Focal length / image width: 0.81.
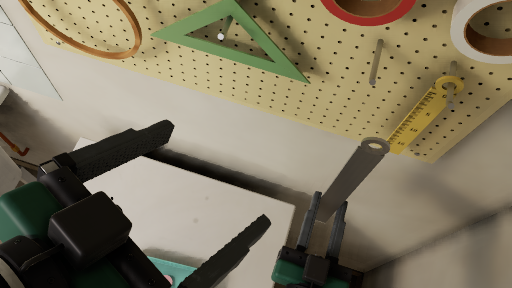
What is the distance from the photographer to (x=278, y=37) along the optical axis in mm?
612

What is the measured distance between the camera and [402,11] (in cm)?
44.7

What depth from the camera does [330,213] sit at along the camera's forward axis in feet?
2.364

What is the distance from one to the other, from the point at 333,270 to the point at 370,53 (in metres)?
0.321

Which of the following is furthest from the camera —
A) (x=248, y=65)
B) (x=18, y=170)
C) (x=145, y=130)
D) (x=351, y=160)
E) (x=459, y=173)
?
(x=18, y=170)

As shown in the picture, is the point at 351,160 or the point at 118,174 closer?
the point at 351,160

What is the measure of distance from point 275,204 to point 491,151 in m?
0.516

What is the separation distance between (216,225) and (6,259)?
0.821 metres

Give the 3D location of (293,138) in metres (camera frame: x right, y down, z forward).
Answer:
(0.082, -0.012, 0.912)

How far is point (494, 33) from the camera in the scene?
0.492 meters

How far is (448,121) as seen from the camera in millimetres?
665

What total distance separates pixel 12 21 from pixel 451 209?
3.425 feet

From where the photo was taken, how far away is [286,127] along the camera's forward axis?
0.879 meters

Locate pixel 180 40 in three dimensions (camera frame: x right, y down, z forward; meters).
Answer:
(-0.114, -0.157, 0.631)

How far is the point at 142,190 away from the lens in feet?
3.466

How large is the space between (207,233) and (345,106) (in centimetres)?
49.9

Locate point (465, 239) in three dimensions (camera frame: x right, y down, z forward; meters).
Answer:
(0.518, 0.236, 1.030)

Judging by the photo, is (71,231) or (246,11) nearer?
(71,231)

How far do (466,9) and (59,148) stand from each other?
1.457 m

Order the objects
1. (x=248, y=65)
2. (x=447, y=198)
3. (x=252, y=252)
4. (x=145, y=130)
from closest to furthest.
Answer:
(x=145, y=130) < (x=248, y=65) < (x=447, y=198) < (x=252, y=252)

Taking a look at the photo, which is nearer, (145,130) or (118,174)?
(145,130)

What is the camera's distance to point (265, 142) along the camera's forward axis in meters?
0.971

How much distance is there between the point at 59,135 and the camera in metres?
1.393
